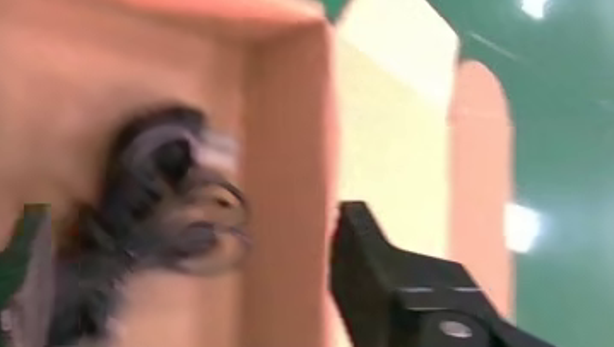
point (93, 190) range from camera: 29.6 centimeters
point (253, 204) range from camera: 34.3 centimeters
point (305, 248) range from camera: 32.1 centimeters
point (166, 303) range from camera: 31.4 centimeters
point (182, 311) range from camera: 31.9 centimeters
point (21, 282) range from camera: 11.7 centimeters
